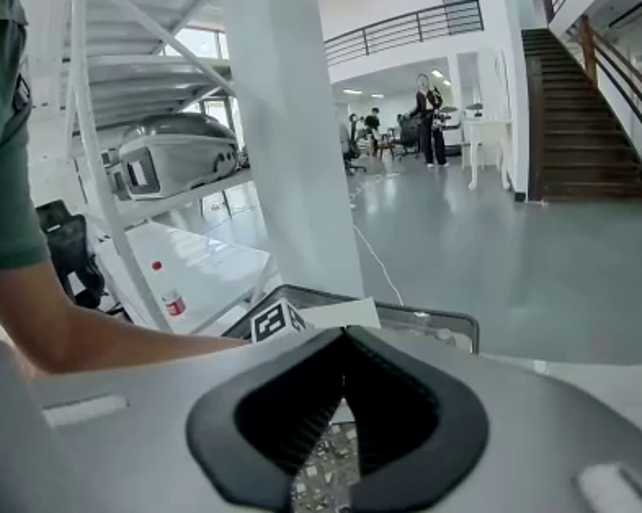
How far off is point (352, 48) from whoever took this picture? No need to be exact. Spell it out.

five hundred one centimetres

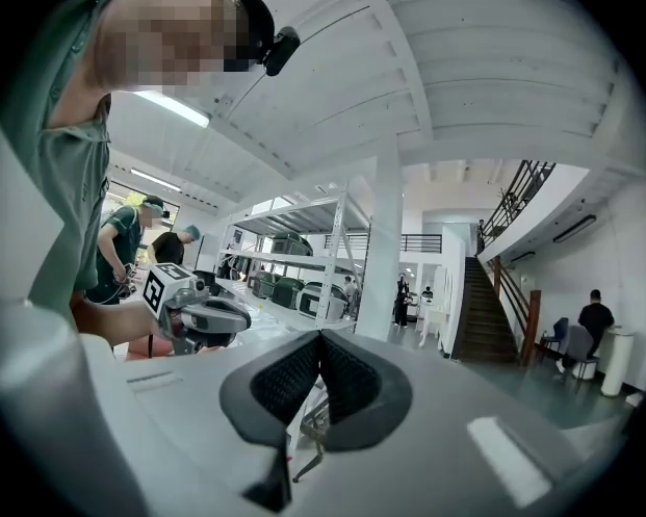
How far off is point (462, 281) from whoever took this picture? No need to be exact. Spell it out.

two hundred twenty-two centimetres

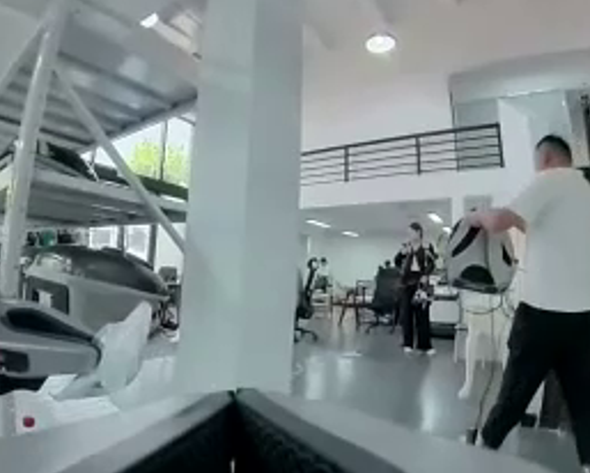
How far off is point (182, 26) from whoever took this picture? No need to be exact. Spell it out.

four hundred forty-three centimetres

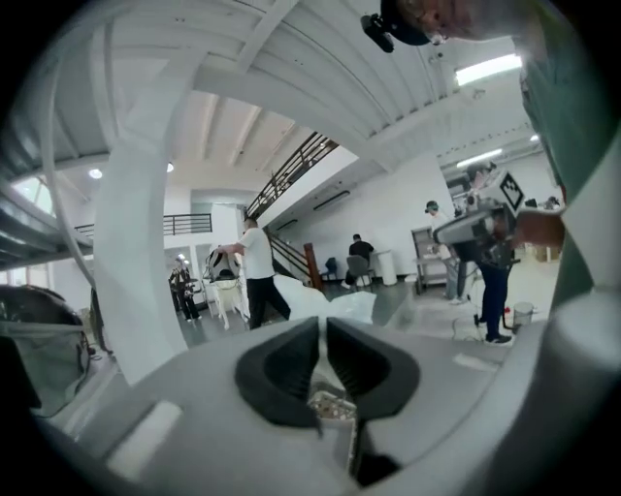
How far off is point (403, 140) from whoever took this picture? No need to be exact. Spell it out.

two hundred ten centimetres

